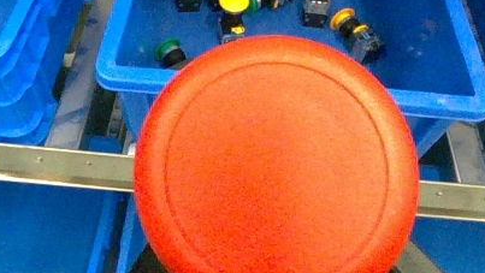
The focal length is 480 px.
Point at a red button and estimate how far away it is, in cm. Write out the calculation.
Location: (274, 176)
Endpoints: (134, 178), (419, 178)
Size in the image = 419 - 134 = 285 px
Real size ≈ 3.9 cm
Distance from the camera = focal length * real size / size in the image = 480 * 3.9 / 285 = 6.6 cm
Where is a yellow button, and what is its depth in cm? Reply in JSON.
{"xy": [234, 1], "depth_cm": 64.3}
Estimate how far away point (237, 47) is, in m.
0.068
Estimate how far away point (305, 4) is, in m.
0.682
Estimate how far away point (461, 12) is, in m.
0.475
